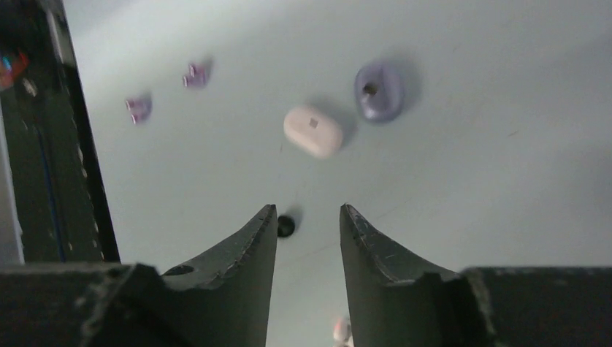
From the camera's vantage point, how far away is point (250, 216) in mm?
357

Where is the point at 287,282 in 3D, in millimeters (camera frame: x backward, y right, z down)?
(-337, -20, 117)

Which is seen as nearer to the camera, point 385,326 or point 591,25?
point 385,326

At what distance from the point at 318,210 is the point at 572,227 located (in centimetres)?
23.6

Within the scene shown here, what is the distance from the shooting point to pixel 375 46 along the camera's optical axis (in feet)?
1.135

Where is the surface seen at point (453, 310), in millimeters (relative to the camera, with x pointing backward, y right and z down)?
(-41, 19, 18)

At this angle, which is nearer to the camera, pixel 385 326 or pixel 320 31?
pixel 385 326

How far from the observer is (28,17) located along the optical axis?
1.512 feet

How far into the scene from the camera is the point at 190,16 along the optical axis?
16.18 inches

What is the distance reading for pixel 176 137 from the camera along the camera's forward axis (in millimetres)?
393

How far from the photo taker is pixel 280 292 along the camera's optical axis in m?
0.338

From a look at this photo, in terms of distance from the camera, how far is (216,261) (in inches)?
3.19

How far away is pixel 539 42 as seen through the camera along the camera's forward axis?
0.306m

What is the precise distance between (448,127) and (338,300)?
8.25 inches

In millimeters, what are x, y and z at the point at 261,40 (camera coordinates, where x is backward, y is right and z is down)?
(-381, -54, -161)

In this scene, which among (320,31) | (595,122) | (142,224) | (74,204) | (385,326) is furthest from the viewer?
(74,204)

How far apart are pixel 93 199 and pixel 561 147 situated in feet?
1.768

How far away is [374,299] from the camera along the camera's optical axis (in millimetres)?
72

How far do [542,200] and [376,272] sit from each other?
29.8 centimetres

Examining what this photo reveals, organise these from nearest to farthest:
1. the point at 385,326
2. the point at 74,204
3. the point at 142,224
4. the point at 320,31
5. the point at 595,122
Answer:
1. the point at 385,326
2. the point at 595,122
3. the point at 320,31
4. the point at 142,224
5. the point at 74,204

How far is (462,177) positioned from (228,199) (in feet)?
0.831

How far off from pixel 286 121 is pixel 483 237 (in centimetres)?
22.8

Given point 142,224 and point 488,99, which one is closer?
point 488,99
